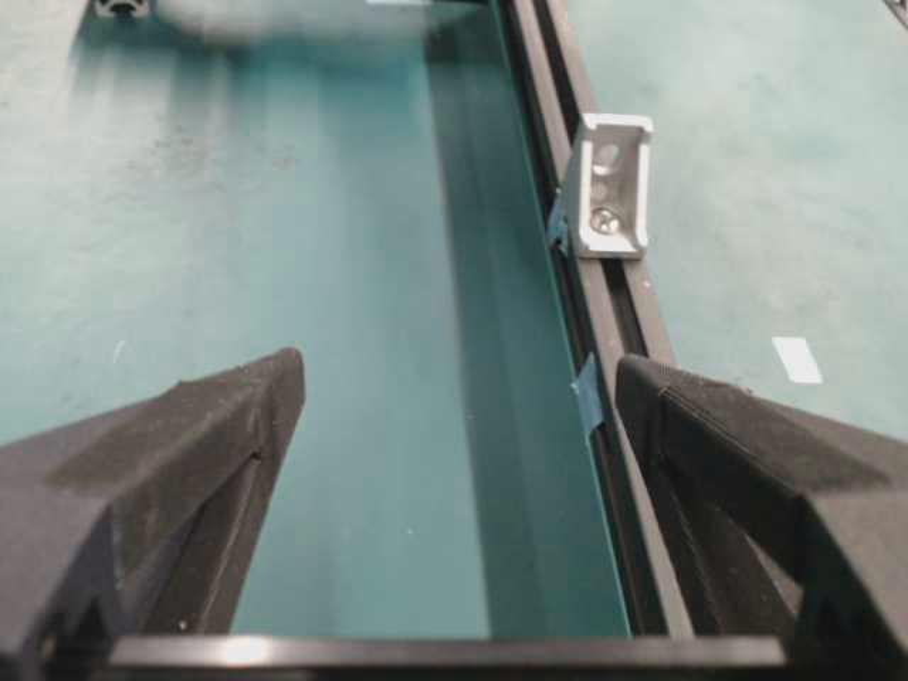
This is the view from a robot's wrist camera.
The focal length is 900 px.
The maximum extent of the bracket at pixel (613,189) is roughly 1.5 inches.
For the bracket at pixel (613,189), the width is 0.9 inches.
